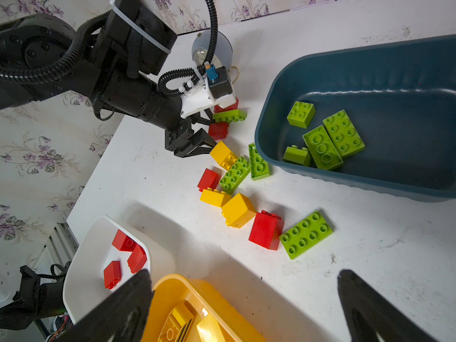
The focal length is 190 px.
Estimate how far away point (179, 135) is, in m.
0.311
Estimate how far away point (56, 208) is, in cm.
65.0
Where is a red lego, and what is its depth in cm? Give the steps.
Location: (266, 230)
Opposite edges: (253, 225), (280, 234)
Size in pixels = √((280 - 253)² + (234 - 225)²) = 28 px
True size ≈ 3.9 cm
Distance from the camera = focal length × true size / size in pixels = 190 × 3.9 / 28 = 26.5 cm
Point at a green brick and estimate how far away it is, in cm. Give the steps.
Location: (312, 229)
Opposite edges: (285, 249), (325, 220)
Size in pixels = √((325 - 285)² + (249 - 220)²) = 49 px
True size ≈ 6.3 cm
Distance from the camera = focal length × true size / size in pixels = 190 × 6.3 / 49 = 24.4 cm
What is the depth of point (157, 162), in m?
0.487
